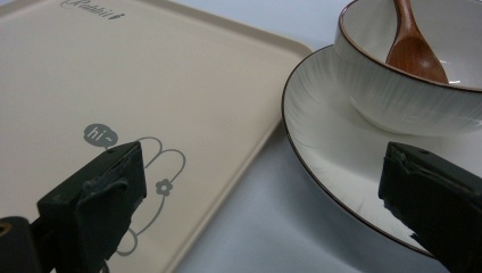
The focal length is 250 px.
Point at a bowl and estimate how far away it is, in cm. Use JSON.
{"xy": [412, 105], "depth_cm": 12.9}
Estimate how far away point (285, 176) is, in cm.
17.0
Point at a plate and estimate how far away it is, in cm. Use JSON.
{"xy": [339, 145], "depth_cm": 17.6}
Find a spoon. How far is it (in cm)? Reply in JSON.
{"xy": [412, 57], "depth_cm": 17.0}
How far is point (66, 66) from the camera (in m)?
0.246
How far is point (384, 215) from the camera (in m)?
0.144
